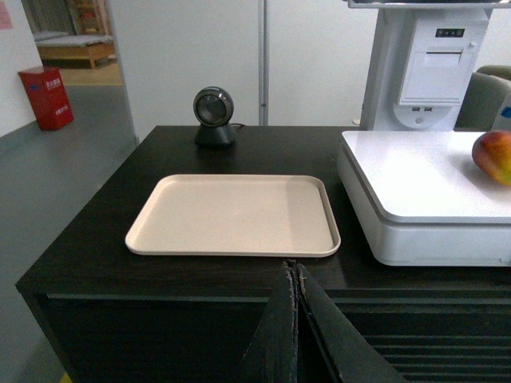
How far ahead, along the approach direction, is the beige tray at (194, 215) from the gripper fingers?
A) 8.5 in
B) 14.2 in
B
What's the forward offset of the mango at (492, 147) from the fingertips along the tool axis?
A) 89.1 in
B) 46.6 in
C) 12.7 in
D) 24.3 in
C
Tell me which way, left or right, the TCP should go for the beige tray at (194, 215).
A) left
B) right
A
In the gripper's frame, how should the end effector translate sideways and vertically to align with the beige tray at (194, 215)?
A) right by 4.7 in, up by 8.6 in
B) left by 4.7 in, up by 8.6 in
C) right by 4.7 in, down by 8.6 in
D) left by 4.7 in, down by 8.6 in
D
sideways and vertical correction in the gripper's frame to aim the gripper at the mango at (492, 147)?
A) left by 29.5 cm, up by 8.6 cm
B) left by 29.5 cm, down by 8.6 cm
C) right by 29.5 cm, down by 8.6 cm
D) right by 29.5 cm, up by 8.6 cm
C
